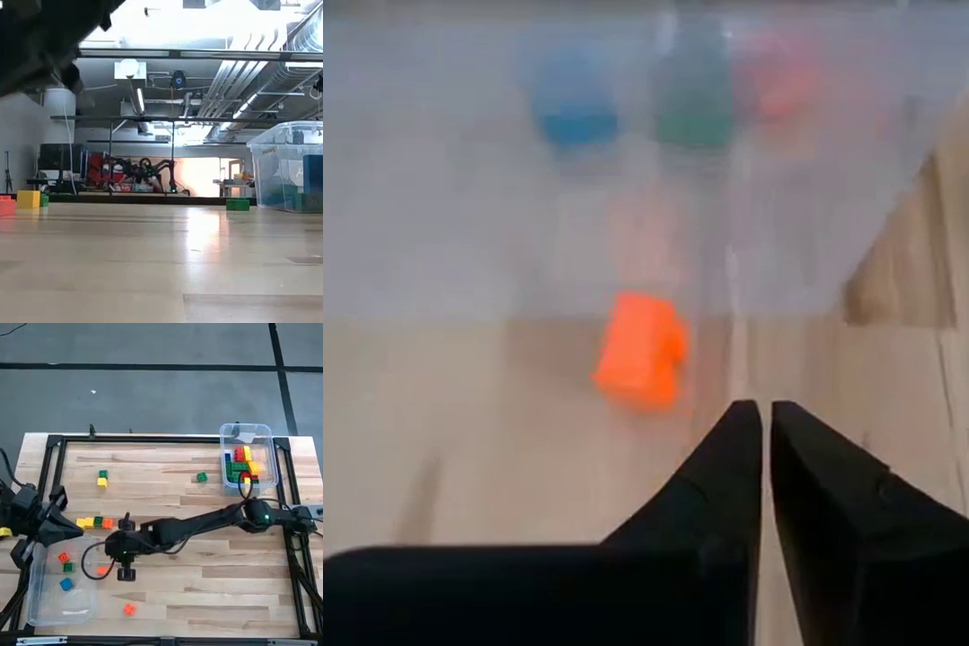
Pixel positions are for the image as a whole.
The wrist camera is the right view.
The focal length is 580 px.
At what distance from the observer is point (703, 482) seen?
0.235 ft

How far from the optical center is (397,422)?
0.759ft

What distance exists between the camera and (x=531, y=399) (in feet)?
0.748

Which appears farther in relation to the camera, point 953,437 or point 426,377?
point 426,377

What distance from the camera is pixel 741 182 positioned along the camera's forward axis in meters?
0.255

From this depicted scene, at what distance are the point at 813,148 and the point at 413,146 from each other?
0.185 meters

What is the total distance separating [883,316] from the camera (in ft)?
0.729

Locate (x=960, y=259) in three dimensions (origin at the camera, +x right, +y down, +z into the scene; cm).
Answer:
(13.0, -2.6, 22.8)

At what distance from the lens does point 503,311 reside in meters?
0.244

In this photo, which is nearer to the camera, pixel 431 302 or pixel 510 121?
pixel 431 302

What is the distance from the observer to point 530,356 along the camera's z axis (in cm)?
23.5

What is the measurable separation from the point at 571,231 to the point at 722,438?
18.3cm

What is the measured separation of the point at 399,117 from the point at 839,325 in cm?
22.7

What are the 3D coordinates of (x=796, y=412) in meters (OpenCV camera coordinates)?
(0.026, 0.015, 0.097)

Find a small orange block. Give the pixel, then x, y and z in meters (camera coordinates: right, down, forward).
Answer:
(641, 350), at (-0.001, 0.009, 0.198)

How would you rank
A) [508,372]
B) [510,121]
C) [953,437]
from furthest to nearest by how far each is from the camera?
1. [510,121]
2. [508,372]
3. [953,437]

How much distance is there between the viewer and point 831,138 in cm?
25.9

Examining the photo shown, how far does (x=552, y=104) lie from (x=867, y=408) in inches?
7.87
